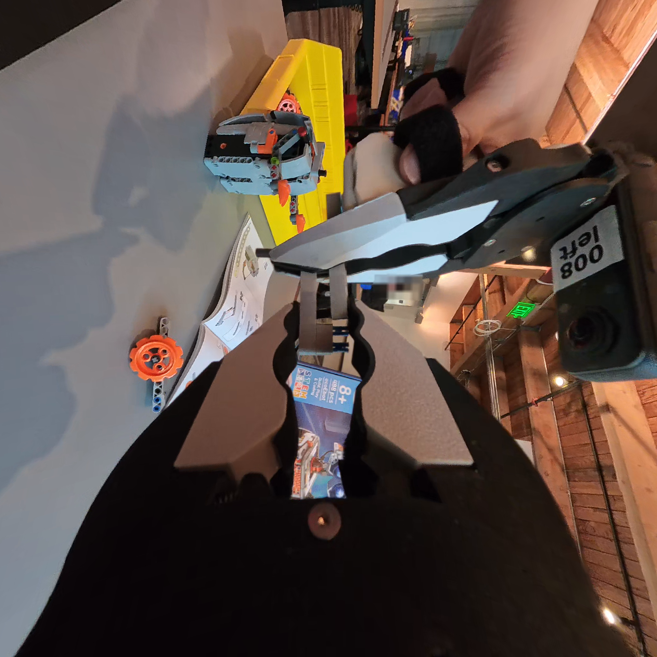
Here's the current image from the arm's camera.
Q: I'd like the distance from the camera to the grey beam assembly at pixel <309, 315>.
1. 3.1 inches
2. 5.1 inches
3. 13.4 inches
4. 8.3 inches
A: 2.
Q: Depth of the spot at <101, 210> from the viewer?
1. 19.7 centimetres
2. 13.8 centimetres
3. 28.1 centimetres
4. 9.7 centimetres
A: 1.
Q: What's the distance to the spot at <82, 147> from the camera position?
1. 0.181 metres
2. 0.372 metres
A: 1.
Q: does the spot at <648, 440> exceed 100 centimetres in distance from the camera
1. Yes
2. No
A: 1.
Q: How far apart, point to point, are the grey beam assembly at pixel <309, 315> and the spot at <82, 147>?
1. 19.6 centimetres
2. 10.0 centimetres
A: 1.
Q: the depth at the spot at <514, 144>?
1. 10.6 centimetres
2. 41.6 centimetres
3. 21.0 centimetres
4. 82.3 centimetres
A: 1.
